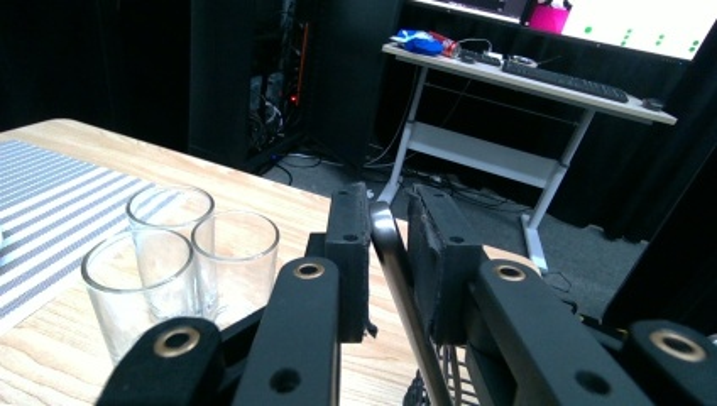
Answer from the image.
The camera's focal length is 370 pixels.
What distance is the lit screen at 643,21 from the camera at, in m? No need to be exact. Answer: 1.31 m from the camera.
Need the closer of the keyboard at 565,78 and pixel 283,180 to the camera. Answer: The keyboard at 565,78, by the look of it.
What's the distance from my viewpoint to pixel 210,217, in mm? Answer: 284 mm.
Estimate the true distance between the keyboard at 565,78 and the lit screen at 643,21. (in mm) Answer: Around 332 mm.
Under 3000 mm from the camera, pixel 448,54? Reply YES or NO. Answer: YES.
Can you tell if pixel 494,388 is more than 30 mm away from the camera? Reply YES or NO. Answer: YES.
